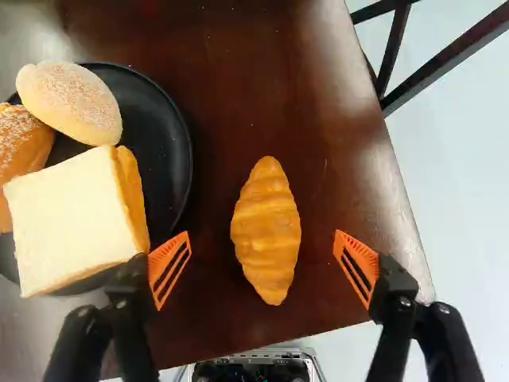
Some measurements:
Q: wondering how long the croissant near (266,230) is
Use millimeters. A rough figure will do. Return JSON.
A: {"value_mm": 142}
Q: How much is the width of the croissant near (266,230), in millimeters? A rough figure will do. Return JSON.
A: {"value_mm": 67}
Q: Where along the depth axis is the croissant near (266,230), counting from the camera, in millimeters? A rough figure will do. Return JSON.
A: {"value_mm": 166}
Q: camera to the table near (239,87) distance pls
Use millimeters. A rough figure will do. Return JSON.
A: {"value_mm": 233}
